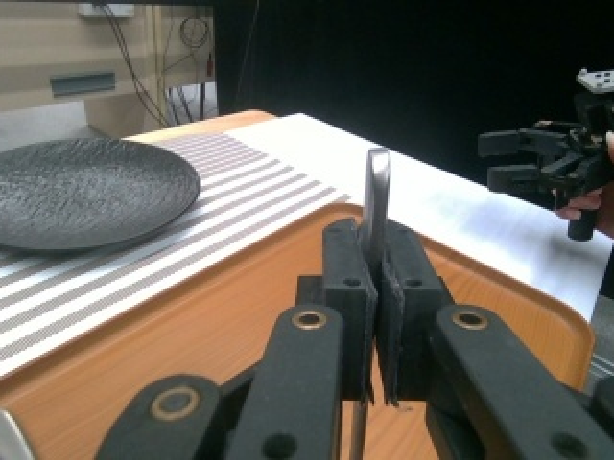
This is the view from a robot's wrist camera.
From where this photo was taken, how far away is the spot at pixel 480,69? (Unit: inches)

That's 45.4 in.

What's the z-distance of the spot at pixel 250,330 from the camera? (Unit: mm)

Roughly 295 mm from the viewpoint.

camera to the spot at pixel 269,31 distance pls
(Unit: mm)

Roughly 1473 mm from the viewpoint.

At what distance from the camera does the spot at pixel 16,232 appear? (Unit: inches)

Roughly 13.2 in from the viewpoint.

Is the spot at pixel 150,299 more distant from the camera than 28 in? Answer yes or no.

No.

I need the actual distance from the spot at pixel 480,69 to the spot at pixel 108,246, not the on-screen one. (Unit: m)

About 1.148 m.

